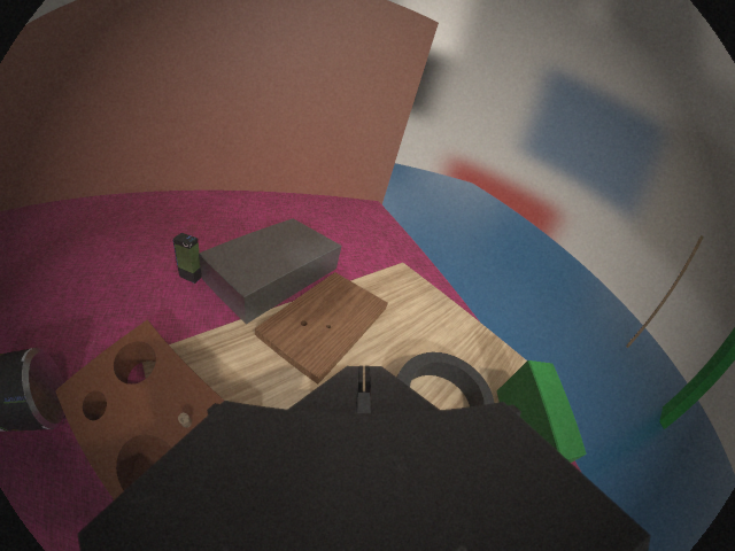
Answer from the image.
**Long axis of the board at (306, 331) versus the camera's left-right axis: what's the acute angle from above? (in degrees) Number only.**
60

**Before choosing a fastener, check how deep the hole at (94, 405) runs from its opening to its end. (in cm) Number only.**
2.6

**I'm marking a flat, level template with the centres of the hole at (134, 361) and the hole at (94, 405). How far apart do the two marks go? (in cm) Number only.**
5.3

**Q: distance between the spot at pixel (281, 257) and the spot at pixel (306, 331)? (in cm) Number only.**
9.1

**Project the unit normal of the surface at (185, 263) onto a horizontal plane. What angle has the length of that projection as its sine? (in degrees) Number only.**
89

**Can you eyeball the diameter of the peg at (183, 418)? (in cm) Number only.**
0.8

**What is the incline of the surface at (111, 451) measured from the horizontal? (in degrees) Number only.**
1

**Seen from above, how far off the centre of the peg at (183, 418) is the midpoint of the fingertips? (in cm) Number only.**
11.1

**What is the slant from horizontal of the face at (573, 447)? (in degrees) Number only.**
0

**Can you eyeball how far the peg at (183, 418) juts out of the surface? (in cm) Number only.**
0.7

